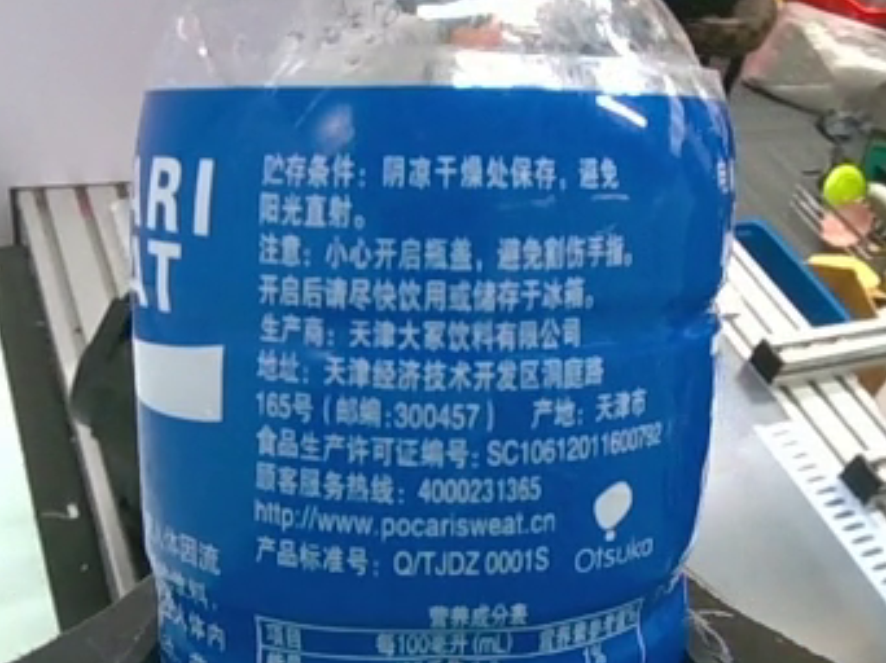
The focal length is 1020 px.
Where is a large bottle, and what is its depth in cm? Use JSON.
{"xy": [433, 154], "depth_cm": 7.9}
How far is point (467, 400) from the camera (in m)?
0.082
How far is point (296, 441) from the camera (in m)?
0.085
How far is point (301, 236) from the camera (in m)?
0.081
